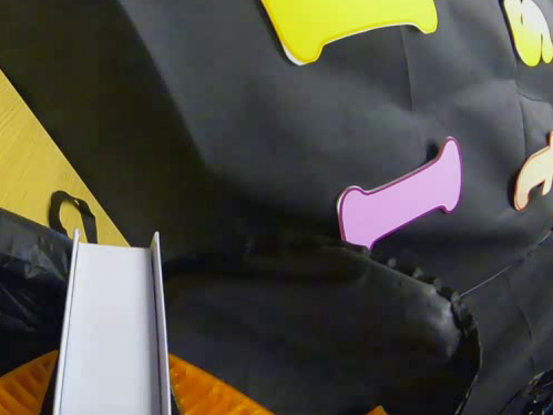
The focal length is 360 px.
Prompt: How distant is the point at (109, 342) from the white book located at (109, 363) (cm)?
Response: 0.9 cm

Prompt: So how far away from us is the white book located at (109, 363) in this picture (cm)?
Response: 9.7 cm

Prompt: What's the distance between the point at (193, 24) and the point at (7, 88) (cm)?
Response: 24.5 cm

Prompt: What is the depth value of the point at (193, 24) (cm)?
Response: 36.6 cm

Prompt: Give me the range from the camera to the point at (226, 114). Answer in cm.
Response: 46.5 cm

